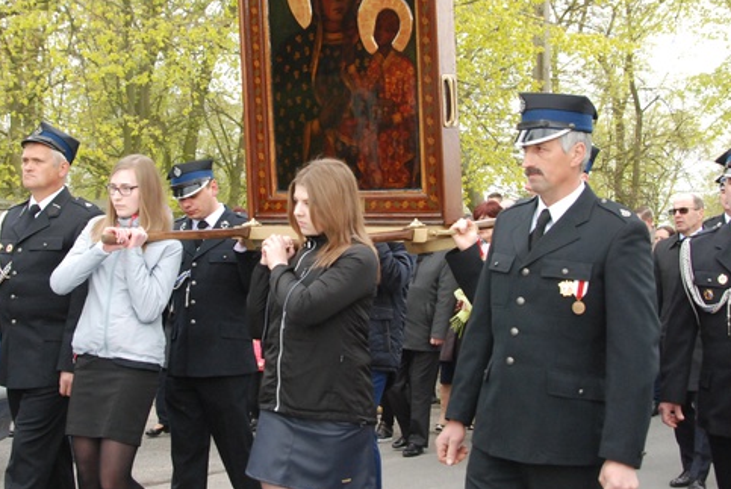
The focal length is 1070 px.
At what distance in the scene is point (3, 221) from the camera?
542cm

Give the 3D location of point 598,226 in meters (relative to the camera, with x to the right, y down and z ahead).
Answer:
(0.77, -0.06, 3.53)

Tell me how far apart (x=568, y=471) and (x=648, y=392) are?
376 mm

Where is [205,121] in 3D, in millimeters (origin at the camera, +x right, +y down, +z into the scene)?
(-3648, -2787, 24236)

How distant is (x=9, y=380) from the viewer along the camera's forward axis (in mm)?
5020

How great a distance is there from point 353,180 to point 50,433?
200cm

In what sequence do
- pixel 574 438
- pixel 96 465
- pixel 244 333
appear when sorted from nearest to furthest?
pixel 574 438
pixel 96 465
pixel 244 333

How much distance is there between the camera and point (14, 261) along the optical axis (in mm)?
5166

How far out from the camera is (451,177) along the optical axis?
4612 mm

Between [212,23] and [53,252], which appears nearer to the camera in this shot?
[53,252]

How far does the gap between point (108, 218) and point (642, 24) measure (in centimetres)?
2135

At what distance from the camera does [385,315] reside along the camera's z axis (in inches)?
252

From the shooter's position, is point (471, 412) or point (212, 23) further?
point (212, 23)

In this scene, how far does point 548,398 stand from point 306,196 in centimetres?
127

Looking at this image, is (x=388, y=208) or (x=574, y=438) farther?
(x=388, y=208)

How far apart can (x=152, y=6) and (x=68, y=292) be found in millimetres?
14754

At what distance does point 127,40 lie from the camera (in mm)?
18266

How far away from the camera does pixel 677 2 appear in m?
23.3

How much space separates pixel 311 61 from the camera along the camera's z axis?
502 centimetres

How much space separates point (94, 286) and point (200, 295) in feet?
2.87

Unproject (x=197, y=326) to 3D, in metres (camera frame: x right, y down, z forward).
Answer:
(-0.87, 0.42, 5.52)

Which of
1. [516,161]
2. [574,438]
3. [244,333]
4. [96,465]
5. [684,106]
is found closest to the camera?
[574,438]

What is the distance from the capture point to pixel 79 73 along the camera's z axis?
18.8m
